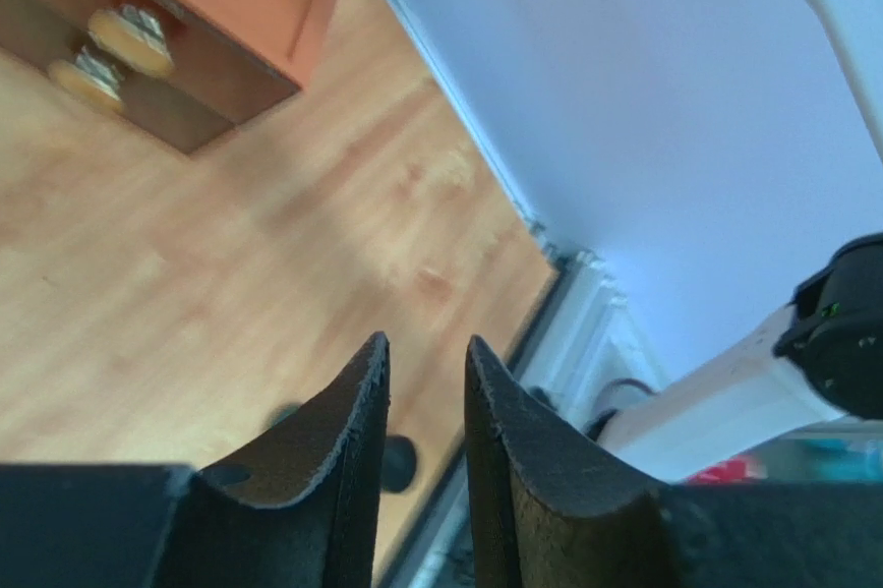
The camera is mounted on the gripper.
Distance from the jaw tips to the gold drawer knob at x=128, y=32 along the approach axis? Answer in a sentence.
Measured along the approach axis, the fingertips are short of the gold drawer knob at x=128, y=32 by 21.9 centimeters.
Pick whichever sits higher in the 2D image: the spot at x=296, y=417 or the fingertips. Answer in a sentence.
The fingertips are higher in the 2D image.
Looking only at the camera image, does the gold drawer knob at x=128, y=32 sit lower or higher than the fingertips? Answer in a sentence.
In the camera image, the gold drawer knob at x=128, y=32 appears higher than the fingertips.
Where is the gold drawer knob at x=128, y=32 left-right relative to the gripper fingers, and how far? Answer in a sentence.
For the fingers to line up with the gold drawer knob at x=128, y=32, the hand should shift 15.2 centimeters to the left.
